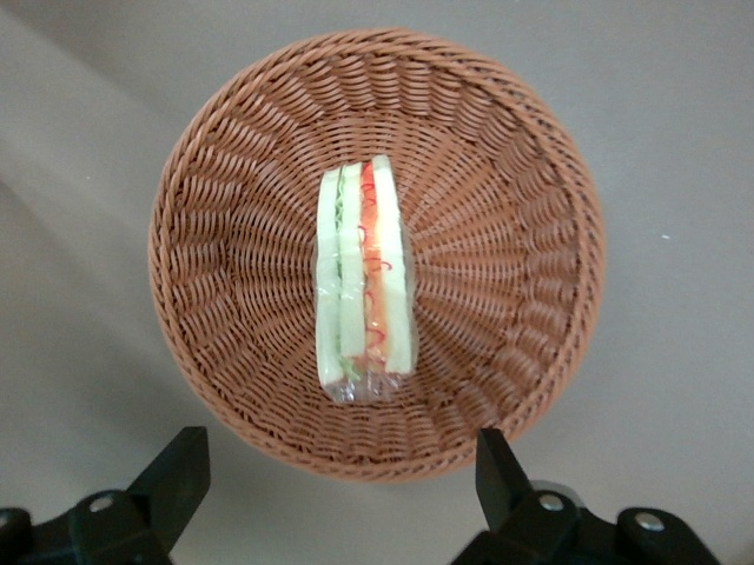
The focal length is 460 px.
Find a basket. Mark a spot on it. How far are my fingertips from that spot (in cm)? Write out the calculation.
Where the fingertips would meet: at (346, 434), depth ≈ 16.3 cm
Basket: at (501, 206), depth ≈ 32.1 cm
Forward = object depth − fingertip depth = 32.1 − 16.3 = 15.8 cm
Right of the fingertips ≈ 9.7 cm
Down from the fingertips ≈ -11.0 cm
Straight-line distance = √(forward² + right² + down²) = √(15.8² + 9.7² + (-11.0)²) = 21.6 cm
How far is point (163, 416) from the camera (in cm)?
38.5
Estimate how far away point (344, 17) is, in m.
0.32
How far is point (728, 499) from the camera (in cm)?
36.1
